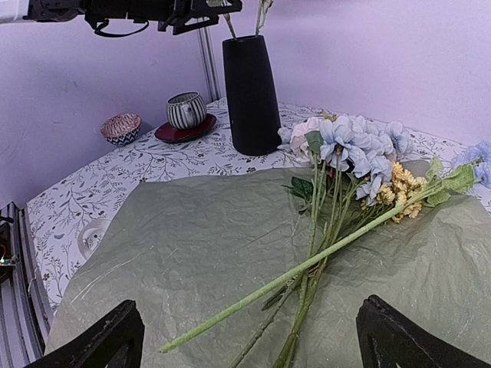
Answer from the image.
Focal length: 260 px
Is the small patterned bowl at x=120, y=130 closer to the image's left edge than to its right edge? yes
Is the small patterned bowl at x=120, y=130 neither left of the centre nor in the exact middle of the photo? no
